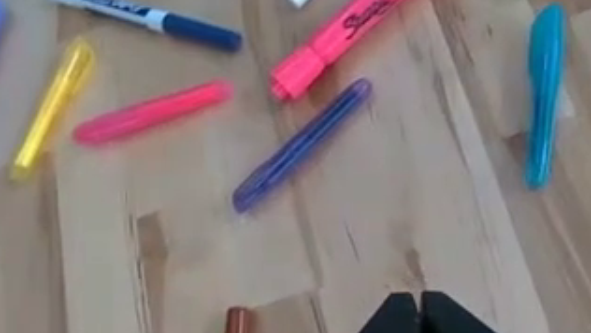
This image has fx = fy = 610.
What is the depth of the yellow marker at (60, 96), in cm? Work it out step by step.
Real size ≈ 8.6 cm
Endpoints: (18, 180), (87, 43)
Size in pixels = √((87 - 18)² + (180 - 43)²) = 153 px
Depth = focal length · real size / size in pixels = 610 · 8.6 / 153 = 34.3 cm
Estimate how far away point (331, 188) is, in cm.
29.2
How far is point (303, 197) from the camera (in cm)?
29.3
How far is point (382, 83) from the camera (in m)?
0.302
